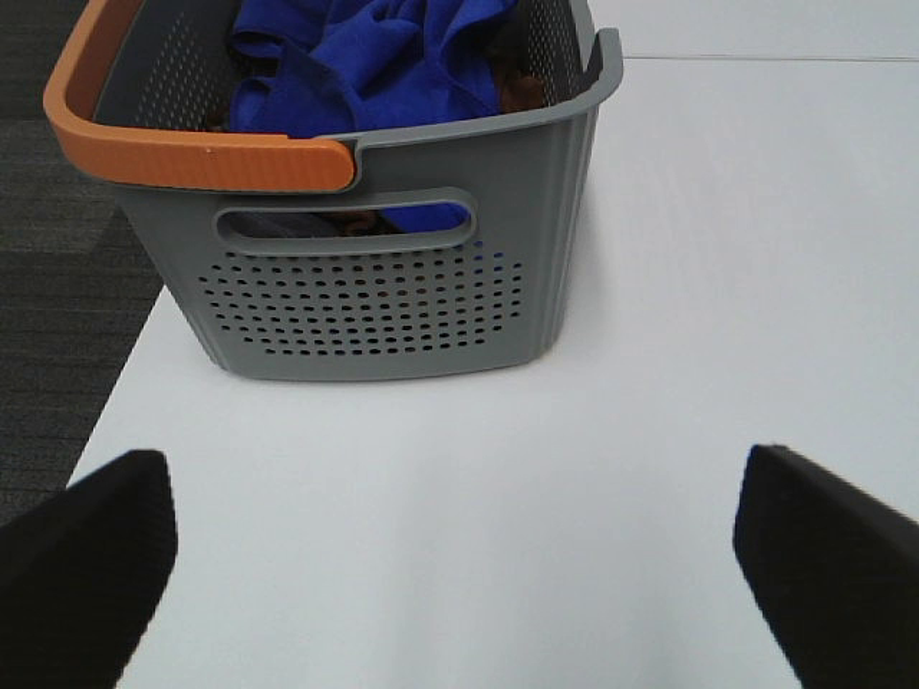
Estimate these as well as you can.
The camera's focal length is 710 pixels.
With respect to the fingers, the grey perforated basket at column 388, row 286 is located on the left.
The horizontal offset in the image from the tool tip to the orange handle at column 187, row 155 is 109 millimetres left.
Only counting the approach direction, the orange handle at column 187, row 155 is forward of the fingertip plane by 201 millimetres.
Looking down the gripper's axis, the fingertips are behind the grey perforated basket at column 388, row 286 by 250 millimetres.
